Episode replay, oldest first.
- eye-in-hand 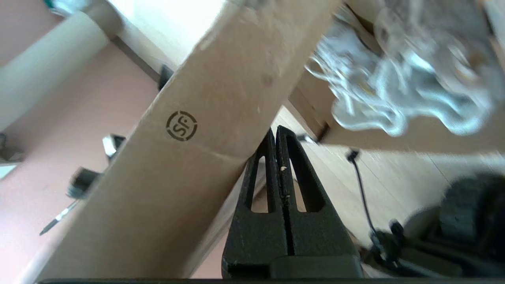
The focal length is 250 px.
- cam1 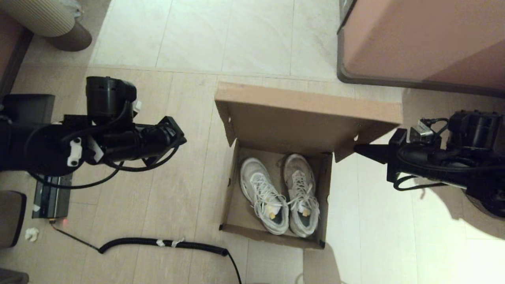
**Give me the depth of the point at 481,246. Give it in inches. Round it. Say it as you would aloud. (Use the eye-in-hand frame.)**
Fifteen inches.

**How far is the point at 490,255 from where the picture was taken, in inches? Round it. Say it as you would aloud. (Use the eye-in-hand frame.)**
Fifteen inches.

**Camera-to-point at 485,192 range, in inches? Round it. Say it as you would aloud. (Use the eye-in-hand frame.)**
Sixteen inches.

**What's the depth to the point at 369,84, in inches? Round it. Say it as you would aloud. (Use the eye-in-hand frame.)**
Twelve inches.

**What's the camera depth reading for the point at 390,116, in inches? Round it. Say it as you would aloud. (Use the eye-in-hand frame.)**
Thirteen inches.

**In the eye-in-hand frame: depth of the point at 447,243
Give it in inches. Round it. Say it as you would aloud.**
Sixteen inches.

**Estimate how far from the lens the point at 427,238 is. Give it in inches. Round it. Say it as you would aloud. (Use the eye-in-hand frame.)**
Seventeen inches.

